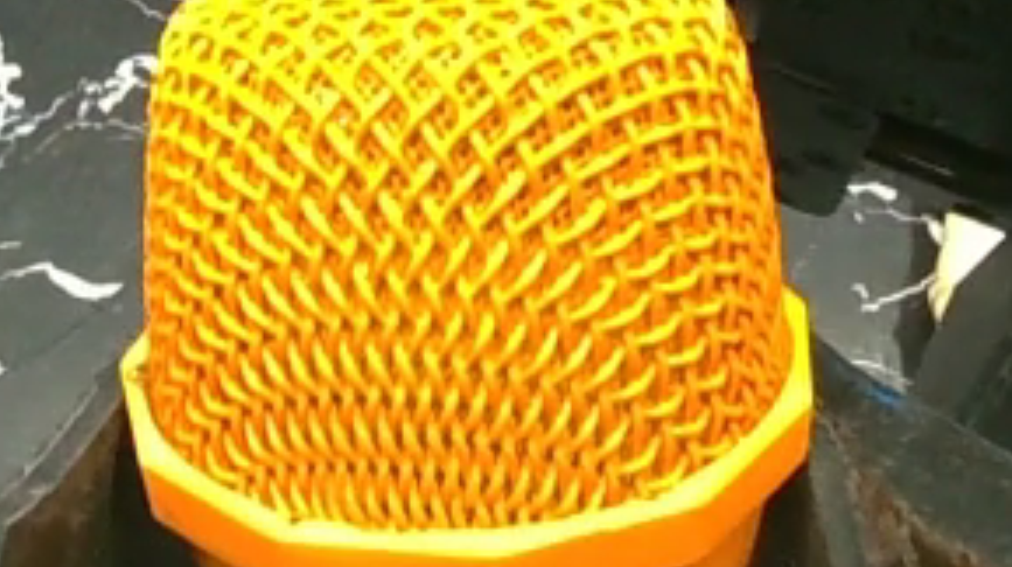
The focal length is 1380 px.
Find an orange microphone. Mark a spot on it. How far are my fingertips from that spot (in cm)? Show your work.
Where the fingertips would meet: at (457, 280), depth: about 14.9 cm
Orange microphone: at (467, 372), depth: about 8.3 cm
Ahead = object depth - fingertip depth = 8.3 - 14.9 = -6.6 cm
Right of the fingertips: about 0.1 cm
Down from the fingertips: about -0.3 cm
Total distance = sqrt(ahead^2 + right^2 + down^2) = sqrt((-6.6)^2 + 0.1^2 + (-0.3)^2) = 6.6 cm
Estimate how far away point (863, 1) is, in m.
0.146
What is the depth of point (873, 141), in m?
0.185
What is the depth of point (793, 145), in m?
0.188
